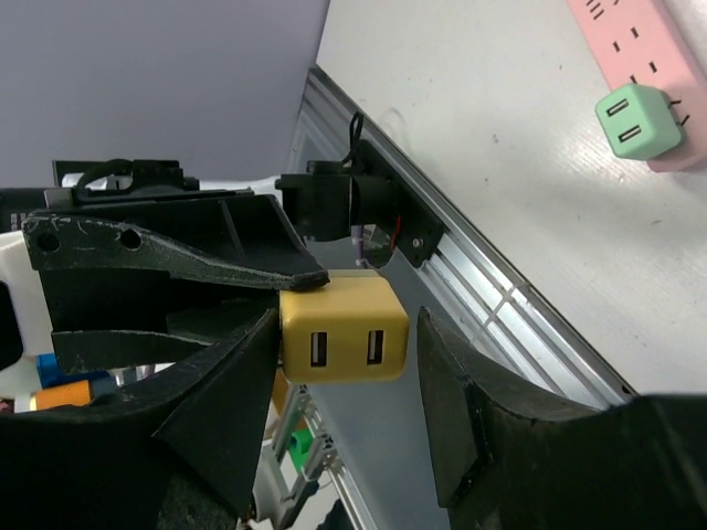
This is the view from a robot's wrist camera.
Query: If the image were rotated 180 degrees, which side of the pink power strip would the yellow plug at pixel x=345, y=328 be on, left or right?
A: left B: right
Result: B: right
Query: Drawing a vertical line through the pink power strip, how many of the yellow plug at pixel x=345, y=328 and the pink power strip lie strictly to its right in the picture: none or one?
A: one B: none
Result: B: none
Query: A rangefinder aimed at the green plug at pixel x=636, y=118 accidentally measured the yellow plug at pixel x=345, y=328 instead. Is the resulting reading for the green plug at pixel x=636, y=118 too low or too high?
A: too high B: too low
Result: B: too low
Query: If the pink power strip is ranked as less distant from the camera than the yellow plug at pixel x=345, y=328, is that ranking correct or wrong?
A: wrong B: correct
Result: A: wrong
